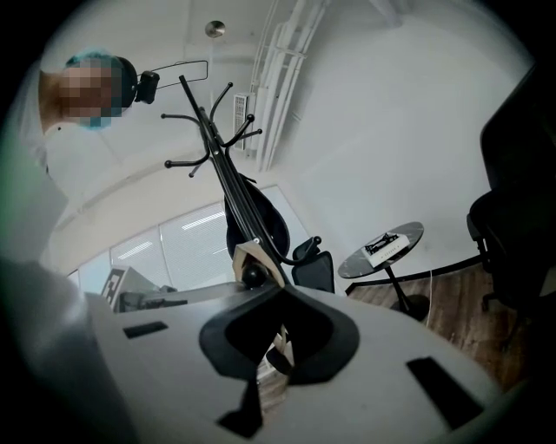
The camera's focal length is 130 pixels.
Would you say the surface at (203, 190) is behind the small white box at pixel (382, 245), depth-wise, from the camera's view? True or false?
True.
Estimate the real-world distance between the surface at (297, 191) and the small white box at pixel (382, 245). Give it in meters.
1.864
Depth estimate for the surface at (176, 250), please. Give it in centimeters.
153.3
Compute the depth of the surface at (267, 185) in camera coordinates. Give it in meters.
2.414
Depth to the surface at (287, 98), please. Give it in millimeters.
1414
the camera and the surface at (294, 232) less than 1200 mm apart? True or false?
False.
